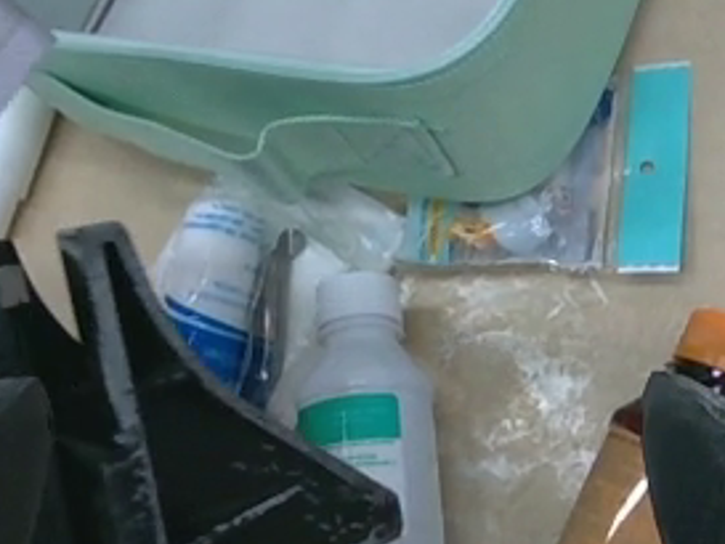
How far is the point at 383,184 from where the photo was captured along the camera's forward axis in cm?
35.8

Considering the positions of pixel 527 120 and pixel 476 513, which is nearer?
pixel 527 120

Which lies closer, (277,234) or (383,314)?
(383,314)

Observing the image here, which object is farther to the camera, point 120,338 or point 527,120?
point 527,120

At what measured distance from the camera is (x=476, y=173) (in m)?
0.337

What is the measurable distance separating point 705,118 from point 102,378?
0.730 ft

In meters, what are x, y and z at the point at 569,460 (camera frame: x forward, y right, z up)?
(0.331, 0.065, -0.060)

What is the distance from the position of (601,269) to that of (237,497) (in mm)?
148

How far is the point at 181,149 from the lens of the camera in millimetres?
368

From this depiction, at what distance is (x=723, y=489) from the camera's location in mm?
119

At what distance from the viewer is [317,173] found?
35.2cm

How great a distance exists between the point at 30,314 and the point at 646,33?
0.236m

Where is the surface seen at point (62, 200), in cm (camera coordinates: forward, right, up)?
(47.1, -13.6, 3.2)

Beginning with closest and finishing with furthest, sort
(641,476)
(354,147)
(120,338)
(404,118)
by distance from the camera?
(120,338), (641,476), (404,118), (354,147)

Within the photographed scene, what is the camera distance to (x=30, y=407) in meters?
0.144

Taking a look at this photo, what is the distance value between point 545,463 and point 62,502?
159 millimetres

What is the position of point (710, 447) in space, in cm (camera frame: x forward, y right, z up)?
(12.3, 4.1, -2.1)

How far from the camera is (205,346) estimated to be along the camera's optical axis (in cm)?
36.4

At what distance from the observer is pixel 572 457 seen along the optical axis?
1.085 feet

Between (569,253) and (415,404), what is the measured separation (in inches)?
2.84

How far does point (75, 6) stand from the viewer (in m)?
0.452

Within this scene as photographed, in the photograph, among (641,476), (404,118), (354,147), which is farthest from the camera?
(354,147)

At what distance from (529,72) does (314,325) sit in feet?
0.394
